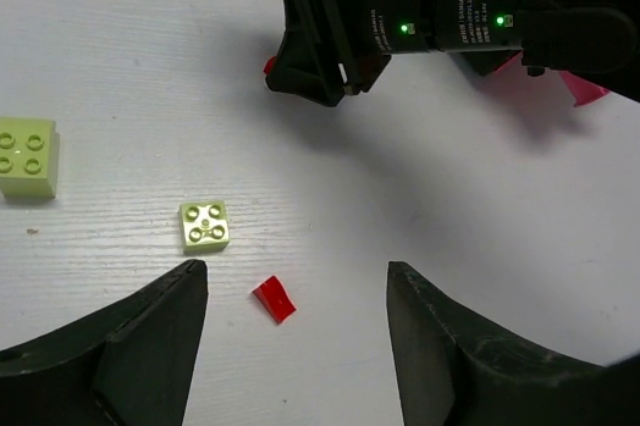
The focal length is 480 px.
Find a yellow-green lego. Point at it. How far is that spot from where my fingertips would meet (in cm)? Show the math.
Where the fingertips would meet: pixel (294, 271), depth ≈ 14.9 cm
Yellow-green lego: pixel (26, 144), depth ≈ 29.7 cm
Forward = object depth − fingertip depth = 29.7 − 14.9 = 14.8 cm
Right of the fingertips ≈ -17.3 cm
Down from the fingertips ≈ -6.2 cm
Straight-line distance = √(forward² + right² + down²) = √(14.8² + (-17.3)² + (-6.2)²) = 23.6 cm
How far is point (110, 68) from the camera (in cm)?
37.1
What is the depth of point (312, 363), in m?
0.361
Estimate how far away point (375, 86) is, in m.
0.453
